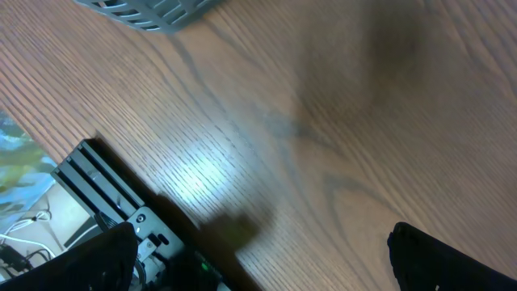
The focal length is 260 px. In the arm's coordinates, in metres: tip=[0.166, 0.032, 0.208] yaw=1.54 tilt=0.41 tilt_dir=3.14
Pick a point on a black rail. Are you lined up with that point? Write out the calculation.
Black rail: at (122, 211)
Spot straight below the gripper: (262, 164)
Error right in the picture ~ -0.165 m
Error up in the picture ~ -0.056 m
Picture right, in the arm's axes = (cos(yaw), sin(yaw)) = (cos(1.54), sin(1.54)) = (0.031, 1.000)
Picture up, in the arm's axes = (-sin(yaw), cos(yaw)) = (-1.000, 0.031)
Move = error right * picture right + error up * picture up = -0.165 * (0.031, 1.000) + (-0.056) * (-1.000, 0.031) = (0.051, -0.167) m
New position = tip + move = (0.166, 0.032) + (0.051, -0.167) = (0.217, -0.135) m
Distance to move = sqrt(0.051**2 + (-0.167)**2) = 0.175 m
Lined up (within 0.02 m)? 0.175 >= 0.02, so no
